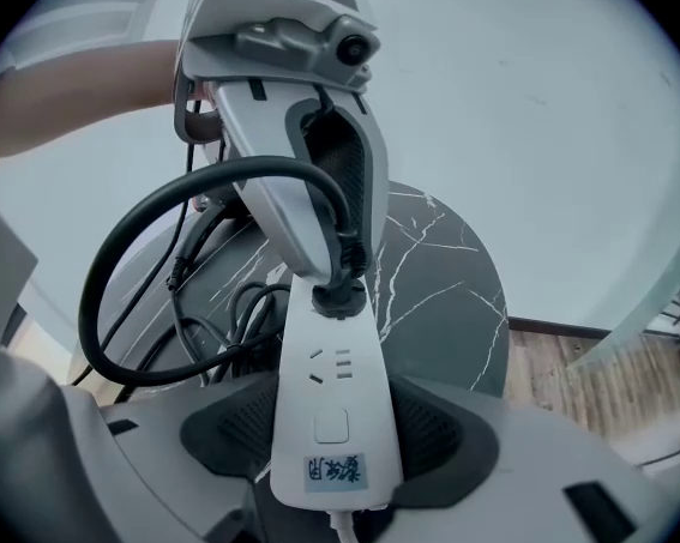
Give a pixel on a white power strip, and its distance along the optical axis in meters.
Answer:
(329,382), 0.081 meters

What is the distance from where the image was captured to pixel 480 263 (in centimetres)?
16.9

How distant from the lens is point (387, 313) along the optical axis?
0.139m

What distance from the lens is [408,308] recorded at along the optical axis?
0.140 metres

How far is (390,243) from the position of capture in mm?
208

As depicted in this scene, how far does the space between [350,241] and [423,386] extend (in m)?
0.075

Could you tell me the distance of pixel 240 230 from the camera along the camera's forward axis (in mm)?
280

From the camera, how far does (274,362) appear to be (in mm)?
116

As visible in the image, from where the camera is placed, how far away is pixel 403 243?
0.676 ft

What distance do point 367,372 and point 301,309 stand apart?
0.054 metres

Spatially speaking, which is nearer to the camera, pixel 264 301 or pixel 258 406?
pixel 258 406

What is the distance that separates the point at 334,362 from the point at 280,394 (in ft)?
0.108

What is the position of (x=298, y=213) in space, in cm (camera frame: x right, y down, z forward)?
(-1.7, -2.3, 7.0)

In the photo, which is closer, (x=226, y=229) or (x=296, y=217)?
(x=296, y=217)

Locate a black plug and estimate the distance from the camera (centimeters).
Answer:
(342, 297), 10.4 centimeters

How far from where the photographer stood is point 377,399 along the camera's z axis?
0.073 metres

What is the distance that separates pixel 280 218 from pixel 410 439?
10.7 cm

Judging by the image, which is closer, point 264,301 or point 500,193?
point 264,301

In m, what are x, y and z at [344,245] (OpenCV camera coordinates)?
(0.002, -0.013, 0.087)
